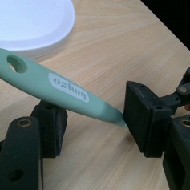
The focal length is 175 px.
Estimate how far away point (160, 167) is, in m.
0.163
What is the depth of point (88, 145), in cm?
13.6
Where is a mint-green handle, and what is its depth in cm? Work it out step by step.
Position in the image: (50, 84)
Edges: (48, 102), (61, 76)
Size in the image = sqrt((61 - 48)^2 + (102 - 76)^2) = 29 px
True size ≈ 1.3 cm
Depth = focal length * true size / size in the image = 175 * 1.3 / 29 = 7.8 cm
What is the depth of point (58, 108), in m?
0.083
